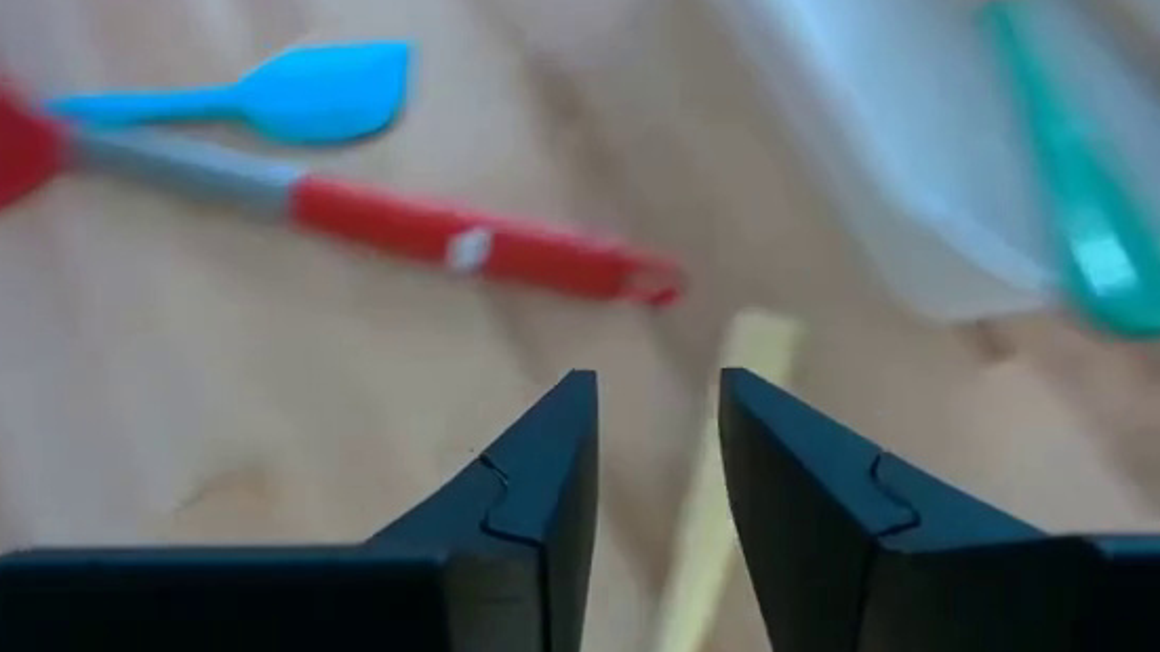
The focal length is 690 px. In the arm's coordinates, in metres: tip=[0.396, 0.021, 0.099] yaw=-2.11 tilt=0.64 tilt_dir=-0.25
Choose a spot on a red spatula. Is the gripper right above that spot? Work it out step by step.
Red spatula: at (3, 146)
Where the gripper would land: (711, 433)
Error right in the image: about -0.256 m
Error up in the image: about 0.105 m
Image right, in the arm's axes = (cos(yaw), sin(yaw)) = (cos(-2.11), sin(-2.11)) = (-0.513, -0.858)
Image up, in the arm's axes = (-sin(yaw), cos(yaw)) = (0.858, -0.513)
Move = error right * image right + error up * image up = -0.256 * (-0.513, -0.858) + 0.105 * (0.858, -0.513) = (0.221, 0.166) m
Target = tip + move = (0.396, 0.021) + (0.221, 0.166) = (0.617, 0.187) m
Distance to move = sqrt(0.221^2 + 0.166^2) = 0.276 m
Lined up (within 0.02 m)? 0.276 >= 0.02, so no
